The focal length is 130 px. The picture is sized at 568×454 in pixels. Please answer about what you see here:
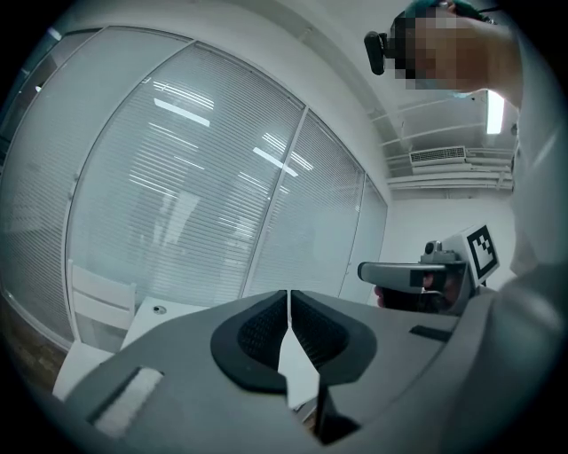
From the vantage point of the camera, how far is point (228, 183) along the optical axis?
2.240ft

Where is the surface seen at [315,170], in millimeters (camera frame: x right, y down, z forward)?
(248, -454, 1027)

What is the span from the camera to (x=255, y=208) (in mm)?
778

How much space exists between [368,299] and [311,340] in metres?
2.466

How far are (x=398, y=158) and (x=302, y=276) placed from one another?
258.5cm

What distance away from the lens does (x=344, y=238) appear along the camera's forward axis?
4.219ft

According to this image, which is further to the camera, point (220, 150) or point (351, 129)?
point (351, 129)

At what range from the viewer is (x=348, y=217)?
1303 mm

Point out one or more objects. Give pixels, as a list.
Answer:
- white table (146, 322)

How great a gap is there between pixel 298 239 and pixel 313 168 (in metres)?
0.587

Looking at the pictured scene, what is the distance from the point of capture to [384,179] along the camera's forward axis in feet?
6.184

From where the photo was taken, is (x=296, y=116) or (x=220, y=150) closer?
(x=220, y=150)

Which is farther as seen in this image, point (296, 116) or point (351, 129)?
point (351, 129)

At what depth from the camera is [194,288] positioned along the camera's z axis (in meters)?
0.612

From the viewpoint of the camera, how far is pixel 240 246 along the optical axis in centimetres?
74.3

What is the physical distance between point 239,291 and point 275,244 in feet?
1.233

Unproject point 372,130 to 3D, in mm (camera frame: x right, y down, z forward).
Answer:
(1418, -1559, 1673)

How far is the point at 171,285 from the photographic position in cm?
54.3
